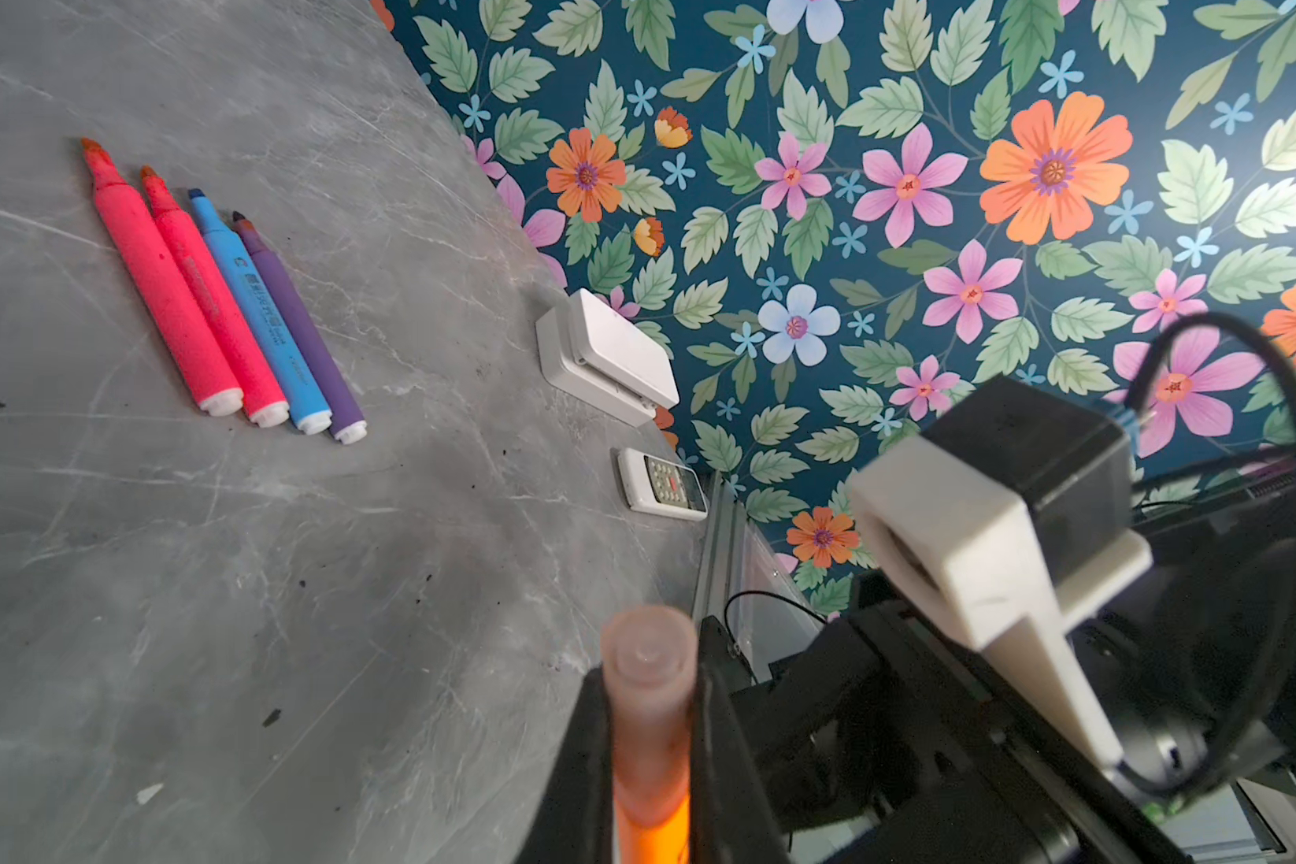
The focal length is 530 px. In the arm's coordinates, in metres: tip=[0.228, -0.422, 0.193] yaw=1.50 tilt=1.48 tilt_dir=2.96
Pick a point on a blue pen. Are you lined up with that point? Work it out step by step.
Blue pen: pixel (307, 402)
Where the gripper would land, going straight down: below the picture
Offset right in the picture ≈ -0.063 m
Offset up in the picture ≈ 0.152 m
Picture right, in the arm's axes = (cos(yaw), sin(yaw)) = (cos(1.50), sin(1.50)) = (0.071, 0.997)
Picture up, in the arm's axes = (-sin(yaw), cos(yaw)) = (-0.997, 0.071)
Move = offset right × picture right + offset up × picture up = -0.063 × (0.071, 0.997) + 0.152 × (-0.997, 0.071) = (-0.156, -0.052) m
Target = tip + move = (0.228, -0.422) + (-0.156, -0.052) = (0.072, -0.474) m
Distance to move = √((-0.156)² + (-0.052)²) = 0.164 m
Lined up (within 0.02 m)? 0.164 ≥ 0.02, so no
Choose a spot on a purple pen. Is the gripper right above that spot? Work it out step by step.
Purple pen: pixel (349, 425)
Where the gripper would land, going straight down: below the picture
Offset right in the picture ≈ -0.042 m
Offset up in the picture ≈ 0.158 m
Picture right, in the arm's axes = (cos(yaw), sin(yaw)) = (cos(1.50), sin(1.50)) = (0.071, 0.997)
Picture up, in the arm's axes = (-sin(yaw), cos(yaw)) = (-0.997, 0.071)
Move = offset right × picture right + offset up × picture up = -0.042 × (0.071, 0.997) + 0.158 × (-0.997, 0.071) = (-0.161, -0.031) m
Target = tip + move = (0.228, -0.422) + (-0.161, -0.031) = (0.067, -0.453) m
Distance to move = √((-0.161)² + (-0.031)²) = 0.164 m
Lined up (within 0.02 m)? 0.164 ≥ 0.02, so no
